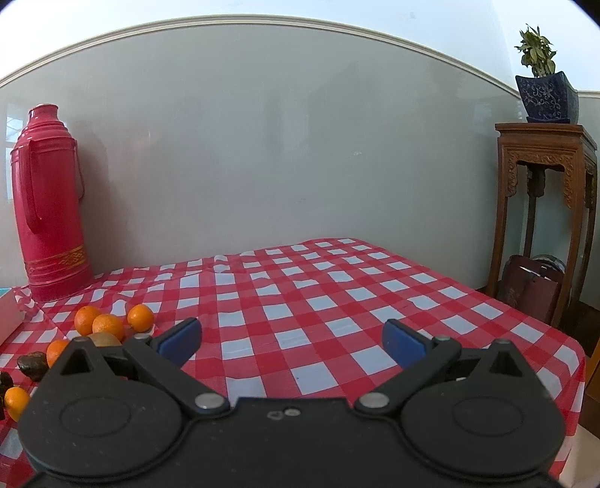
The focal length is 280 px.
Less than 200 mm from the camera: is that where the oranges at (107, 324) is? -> No
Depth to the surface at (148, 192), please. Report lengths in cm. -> 51.0
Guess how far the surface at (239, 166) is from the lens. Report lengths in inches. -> 21.7
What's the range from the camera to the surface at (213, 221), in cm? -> 56.4
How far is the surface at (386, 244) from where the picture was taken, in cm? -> 69.6
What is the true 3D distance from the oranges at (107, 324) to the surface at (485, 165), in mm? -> 1068
